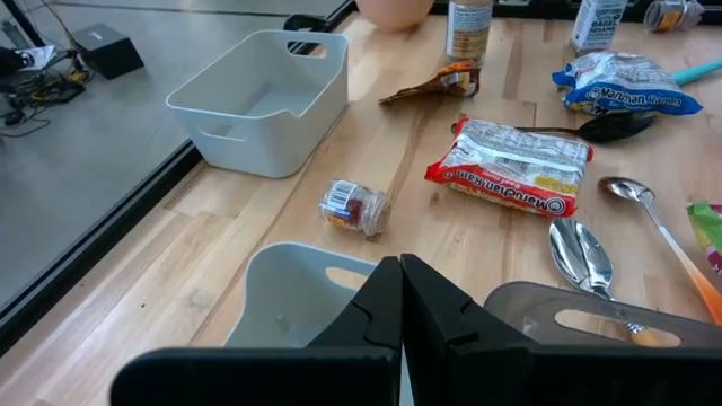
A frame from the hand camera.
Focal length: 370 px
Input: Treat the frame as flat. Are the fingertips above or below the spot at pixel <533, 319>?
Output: The fingertips appear above the spot at pixel <533, 319> in the frame.
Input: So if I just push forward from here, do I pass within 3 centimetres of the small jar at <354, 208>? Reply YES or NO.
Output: NO
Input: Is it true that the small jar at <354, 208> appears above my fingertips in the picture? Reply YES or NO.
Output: YES.
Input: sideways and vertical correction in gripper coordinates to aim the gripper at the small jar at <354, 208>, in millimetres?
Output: You'd move 19 millimetres to the left and 52 millimetres down.
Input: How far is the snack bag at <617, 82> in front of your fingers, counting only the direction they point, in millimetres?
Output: Still 300 millimetres.
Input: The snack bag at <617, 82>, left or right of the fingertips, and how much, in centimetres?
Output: Roughly 25.1 centimetres to the right.
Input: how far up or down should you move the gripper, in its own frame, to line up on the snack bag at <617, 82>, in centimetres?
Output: The up/down move of the end effector in its own frame that lines it up with the snack bag at <617, 82> is 4.8 centimetres up.
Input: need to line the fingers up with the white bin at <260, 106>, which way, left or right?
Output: That's left.
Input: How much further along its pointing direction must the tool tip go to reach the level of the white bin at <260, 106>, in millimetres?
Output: Around 412 millimetres forward.
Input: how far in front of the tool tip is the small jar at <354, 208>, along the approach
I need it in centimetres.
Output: Around 19.6 centimetres forward.
